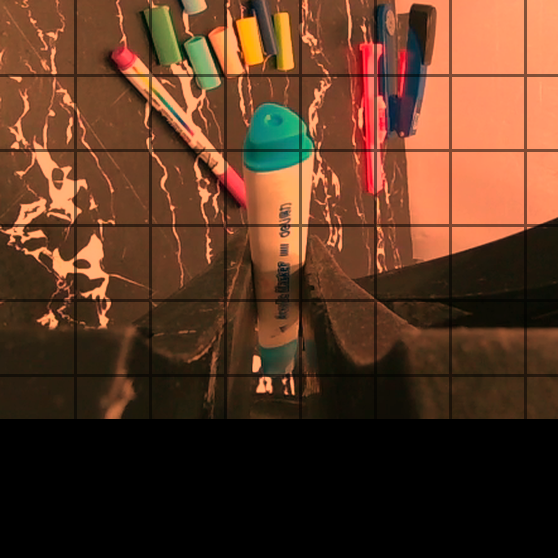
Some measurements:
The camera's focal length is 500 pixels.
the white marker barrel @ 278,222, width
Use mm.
Around 13 mm across.
